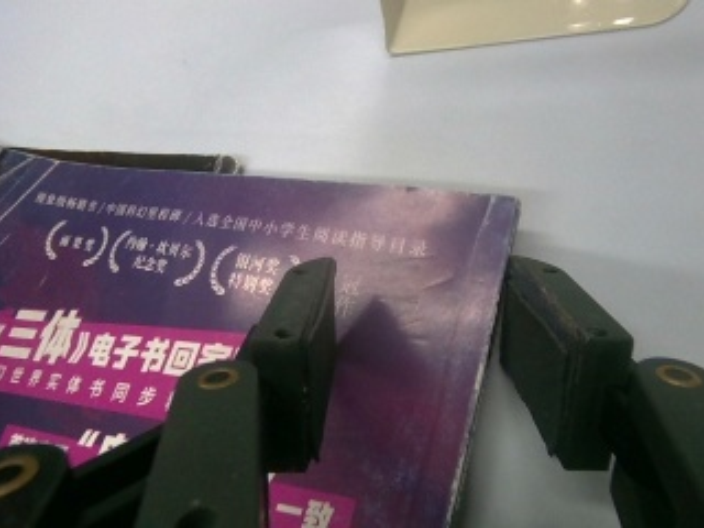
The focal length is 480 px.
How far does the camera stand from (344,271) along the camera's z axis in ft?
0.324

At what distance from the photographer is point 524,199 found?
0.380ft

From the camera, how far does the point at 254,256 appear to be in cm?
11.2

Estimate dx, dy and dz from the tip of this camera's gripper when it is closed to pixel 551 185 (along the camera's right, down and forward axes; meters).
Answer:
(0.033, -0.026, 0.002)

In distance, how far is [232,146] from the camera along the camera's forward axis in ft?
0.567

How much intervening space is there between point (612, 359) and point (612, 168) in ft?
0.203

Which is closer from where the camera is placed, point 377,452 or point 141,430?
point 377,452

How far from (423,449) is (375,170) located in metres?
0.084

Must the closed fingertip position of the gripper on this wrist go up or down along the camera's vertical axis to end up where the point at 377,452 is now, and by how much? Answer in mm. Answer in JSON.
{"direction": "down", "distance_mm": 26}

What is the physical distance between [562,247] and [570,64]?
2.08 inches

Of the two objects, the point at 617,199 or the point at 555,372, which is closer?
the point at 555,372

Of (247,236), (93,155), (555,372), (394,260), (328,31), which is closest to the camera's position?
(555,372)

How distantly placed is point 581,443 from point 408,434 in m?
0.028

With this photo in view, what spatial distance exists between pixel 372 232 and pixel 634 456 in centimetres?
6.0

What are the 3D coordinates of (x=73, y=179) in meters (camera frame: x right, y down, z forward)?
(-0.096, -0.029, 0.171)

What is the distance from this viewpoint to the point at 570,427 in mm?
69

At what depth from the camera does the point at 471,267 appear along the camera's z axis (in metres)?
0.090

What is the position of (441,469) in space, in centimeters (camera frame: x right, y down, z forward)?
(1.5, 3.5, 8.0)

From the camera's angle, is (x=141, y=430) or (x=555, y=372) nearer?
(x=555, y=372)

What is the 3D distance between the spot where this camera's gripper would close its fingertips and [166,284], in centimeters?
6.7

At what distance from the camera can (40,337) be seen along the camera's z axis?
0.151m

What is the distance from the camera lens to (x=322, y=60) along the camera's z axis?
16.8cm

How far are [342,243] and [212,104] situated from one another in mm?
115

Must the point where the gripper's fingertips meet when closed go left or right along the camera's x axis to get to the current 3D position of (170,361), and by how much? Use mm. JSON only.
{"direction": "left", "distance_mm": 56}

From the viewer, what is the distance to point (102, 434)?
0.366 feet

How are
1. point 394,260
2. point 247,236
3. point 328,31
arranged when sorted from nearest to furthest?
point 394,260, point 247,236, point 328,31

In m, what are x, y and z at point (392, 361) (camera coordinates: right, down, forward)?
(0.008, 0.018, 0.088)
